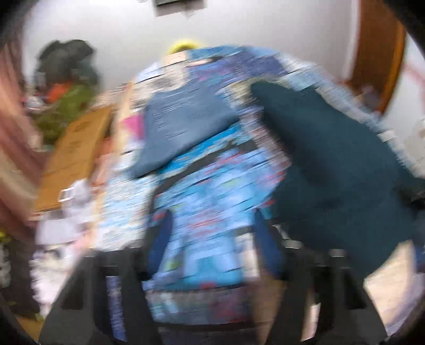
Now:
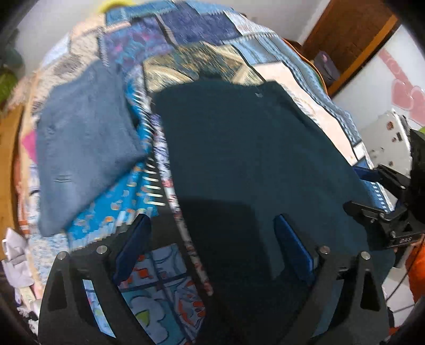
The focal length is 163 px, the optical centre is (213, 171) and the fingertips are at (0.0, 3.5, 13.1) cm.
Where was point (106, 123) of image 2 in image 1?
[213, 105]
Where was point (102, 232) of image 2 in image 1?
[204, 153]
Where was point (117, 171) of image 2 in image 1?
[221, 125]
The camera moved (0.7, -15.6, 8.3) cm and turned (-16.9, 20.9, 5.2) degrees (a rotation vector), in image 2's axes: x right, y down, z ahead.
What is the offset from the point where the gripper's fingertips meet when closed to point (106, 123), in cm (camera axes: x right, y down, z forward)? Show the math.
In image 1: (213, 105)
Lens distortion: significant, but it mostly cancels in the depth
Without the rotation = (213, 105) rotated by (16.9, -20.9, -5.2) degrees = (133, 33)
Shift in y = 33 - 123 = -90 px
Pixels from centre = 33 - 171 = -138 px
Depth = (focal length * move down - pixels from centre * move ahead) / shift = (163 * (-15.6) - (-138) * 8.3) / (-90) = (-2542.8 - (-1145.4)) / (-90) = -1397.4 / (-90) = 15.5 cm
Right of the camera ~ -12.5 cm
Down from the camera ~ -5.6 cm
From the fingertips = (right, down, depth) - fingertips = (-12.5, -5.6, 15.5) - (0.0, 3.5, 13.1) = (-12.5, -9.1, 2.4) cm
Between the fingers? no
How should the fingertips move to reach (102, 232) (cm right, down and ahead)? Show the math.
In image 1: (204, 153)
Lens distortion: too large to triangulate
Estimated depth ~ 13.9 cm
Right of the camera ~ -12.2 cm
Down from the camera ~ 6.7 cm
From the fingertips = (right, down, depth) - fingertips = (-12.2, 6.7, 13.9) - (0.0, 3.5, 13.1) = (-12.2, 3.2, 0.8) cm
Between the fingers? no
